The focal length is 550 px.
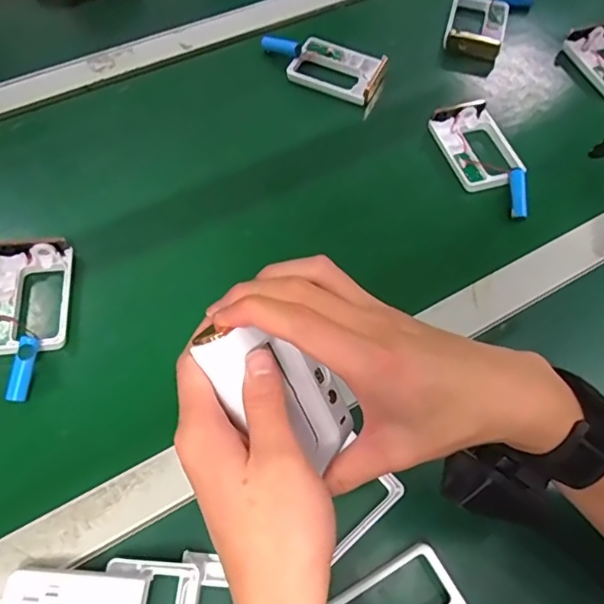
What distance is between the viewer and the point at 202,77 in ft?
2.061

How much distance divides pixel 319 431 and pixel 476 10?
0.634m

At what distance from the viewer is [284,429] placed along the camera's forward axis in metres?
0.238

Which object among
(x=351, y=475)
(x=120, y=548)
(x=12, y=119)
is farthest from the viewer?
(x=12, y=119)

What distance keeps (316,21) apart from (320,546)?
0.653 metres

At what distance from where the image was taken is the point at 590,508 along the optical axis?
31.7cm

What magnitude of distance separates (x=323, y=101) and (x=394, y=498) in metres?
0.436

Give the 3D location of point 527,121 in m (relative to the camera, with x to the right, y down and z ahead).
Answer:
(0.266, -0.214, 0.652)

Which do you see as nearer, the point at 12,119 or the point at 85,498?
the point at 85,498

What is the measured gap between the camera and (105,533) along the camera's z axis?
0.381m

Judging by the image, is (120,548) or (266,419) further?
(120,548)

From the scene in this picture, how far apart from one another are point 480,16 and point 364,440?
0.640m

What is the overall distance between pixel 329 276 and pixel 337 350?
44mm

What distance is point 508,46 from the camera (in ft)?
2.185

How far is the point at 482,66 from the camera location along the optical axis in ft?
2.222

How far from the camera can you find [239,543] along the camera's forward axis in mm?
224

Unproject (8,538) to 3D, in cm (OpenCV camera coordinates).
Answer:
(-20.2, 16.2, 37.8)

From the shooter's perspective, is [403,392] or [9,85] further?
[9,85]

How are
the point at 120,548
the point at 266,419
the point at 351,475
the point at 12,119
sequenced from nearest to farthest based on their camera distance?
the point at 266,419 → the point at 351,475 → the point at 120,548 → the point at 12,119

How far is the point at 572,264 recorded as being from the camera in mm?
506

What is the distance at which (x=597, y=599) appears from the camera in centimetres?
37.0

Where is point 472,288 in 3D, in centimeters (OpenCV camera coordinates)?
(15.2, -1.2, 49.0)

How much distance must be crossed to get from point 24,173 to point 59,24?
22.2 cm
